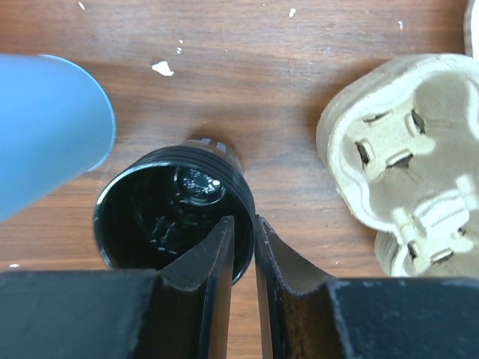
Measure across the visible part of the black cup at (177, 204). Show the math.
Real size ≈ 8.3 cm
Edges: (100, 195), (254, 214)
Size in pixels = √((254 - 100)² + (214 - 195)²) = 155 px
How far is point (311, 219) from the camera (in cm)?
29.3
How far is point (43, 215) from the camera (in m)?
0.302
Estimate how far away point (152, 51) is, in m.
0.242
